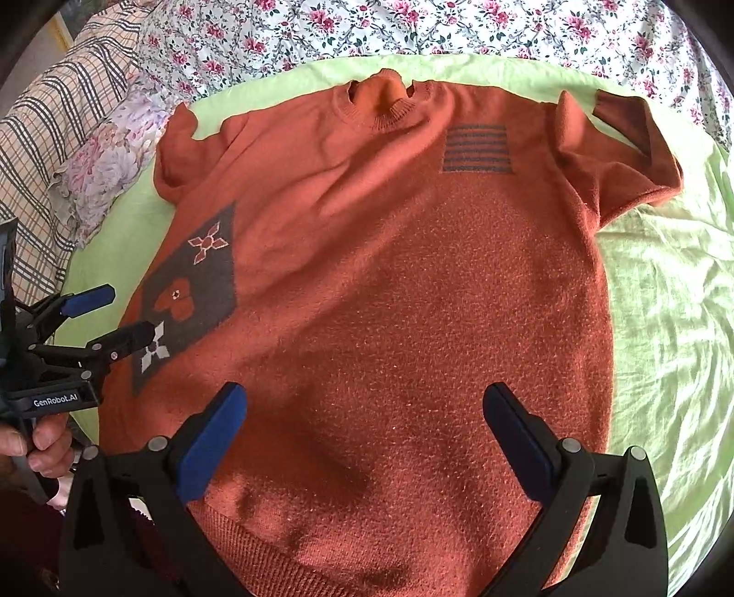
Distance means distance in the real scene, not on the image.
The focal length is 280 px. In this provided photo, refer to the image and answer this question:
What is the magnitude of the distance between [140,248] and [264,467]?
407 mm

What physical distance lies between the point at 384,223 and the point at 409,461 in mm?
171

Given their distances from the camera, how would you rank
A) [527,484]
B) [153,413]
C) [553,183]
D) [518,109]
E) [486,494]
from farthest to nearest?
[518,109] → [553,183] → [153,413] → [486,494] → [527,484]

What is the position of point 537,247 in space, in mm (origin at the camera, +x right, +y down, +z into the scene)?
(127, -40, 174)

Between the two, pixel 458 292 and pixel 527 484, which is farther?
pixel 458 292

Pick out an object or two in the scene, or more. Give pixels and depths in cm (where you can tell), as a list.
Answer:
- sweater [413,299]: 18.6 cm
- green sheet [664,321]

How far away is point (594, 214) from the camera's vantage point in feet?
0.524

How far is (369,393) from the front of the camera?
162 millimetres

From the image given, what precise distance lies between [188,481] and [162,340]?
7.23 inches

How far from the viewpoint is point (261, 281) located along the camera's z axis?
0.695 feet

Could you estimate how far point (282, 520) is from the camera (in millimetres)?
117

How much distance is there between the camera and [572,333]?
0.139 m

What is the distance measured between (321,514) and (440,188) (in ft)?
0.825

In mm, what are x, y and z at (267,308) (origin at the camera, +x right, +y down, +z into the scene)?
(-72, 5, 202)

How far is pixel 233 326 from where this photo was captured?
0.644 feet

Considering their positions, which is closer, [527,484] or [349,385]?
[527,484]

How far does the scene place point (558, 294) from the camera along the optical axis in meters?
0.153

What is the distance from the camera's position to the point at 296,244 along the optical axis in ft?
0.727
